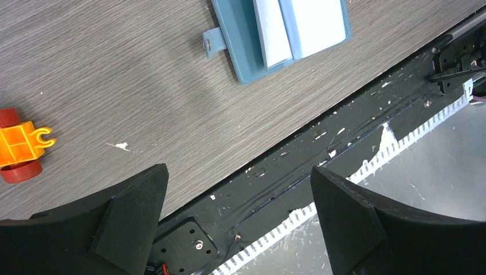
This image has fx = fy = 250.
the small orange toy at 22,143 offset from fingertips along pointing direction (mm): 50
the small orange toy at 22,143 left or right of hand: left
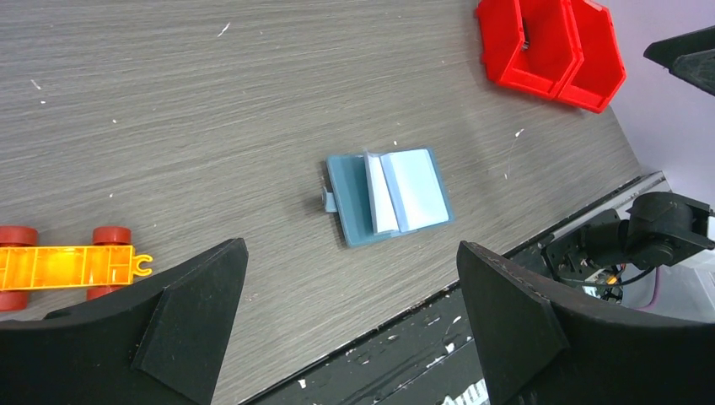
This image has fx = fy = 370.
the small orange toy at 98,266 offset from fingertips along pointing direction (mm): 66
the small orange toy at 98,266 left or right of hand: left
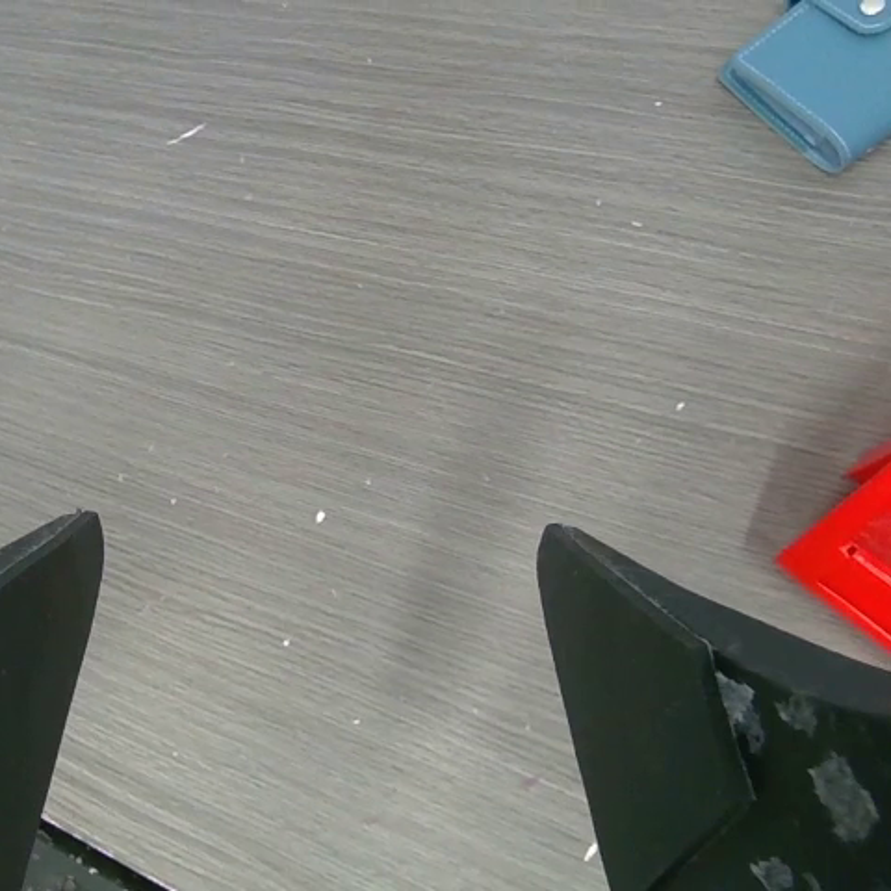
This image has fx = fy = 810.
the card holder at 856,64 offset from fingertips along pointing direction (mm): 269
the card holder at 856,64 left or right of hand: right
